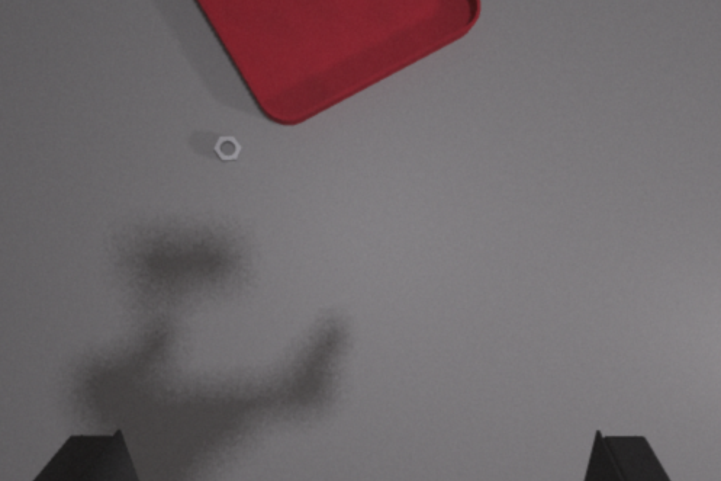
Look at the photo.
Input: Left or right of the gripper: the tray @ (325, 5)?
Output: The tray @ (325, 5) is positioned to the gripper's left.
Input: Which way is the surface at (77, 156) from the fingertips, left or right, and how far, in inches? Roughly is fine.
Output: The sideways correction needed to align the end effector with the surface at (77, 156) is 9 inches left.
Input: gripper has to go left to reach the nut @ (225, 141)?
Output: Yes
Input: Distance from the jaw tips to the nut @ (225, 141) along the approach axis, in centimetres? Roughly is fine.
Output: Along the tool axis, the nut @ (225, 141) sits beyond the tool tip by 27 centimetres.
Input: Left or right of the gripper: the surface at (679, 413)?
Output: To grasp the surface at (679, 413), the jaws have to slide right.
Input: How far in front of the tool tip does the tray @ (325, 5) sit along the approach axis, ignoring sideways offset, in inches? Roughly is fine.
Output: Along the tool axis, the tray @ (325, 5) sits beyond the tool tip by 13 inches.
